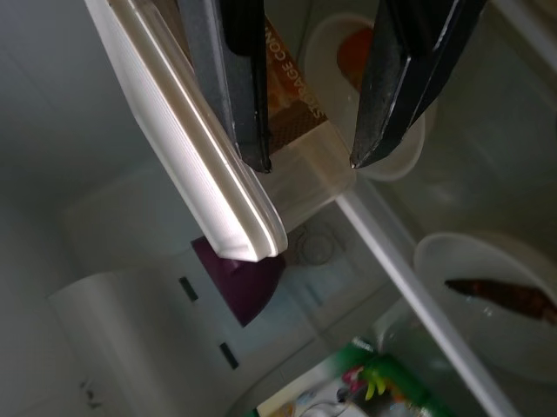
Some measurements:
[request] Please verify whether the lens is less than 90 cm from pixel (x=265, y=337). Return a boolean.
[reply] true
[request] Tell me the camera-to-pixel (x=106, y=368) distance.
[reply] Depth: 27.7 cm.
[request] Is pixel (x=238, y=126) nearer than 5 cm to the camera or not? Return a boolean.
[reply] false
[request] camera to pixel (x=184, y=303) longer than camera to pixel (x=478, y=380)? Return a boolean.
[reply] true
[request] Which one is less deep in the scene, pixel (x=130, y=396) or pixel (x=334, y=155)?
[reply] Pixel (x=334, y=155) is nearer the lens.
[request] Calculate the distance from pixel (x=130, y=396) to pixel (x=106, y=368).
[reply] Roughly 2.9 cm in a straight line.
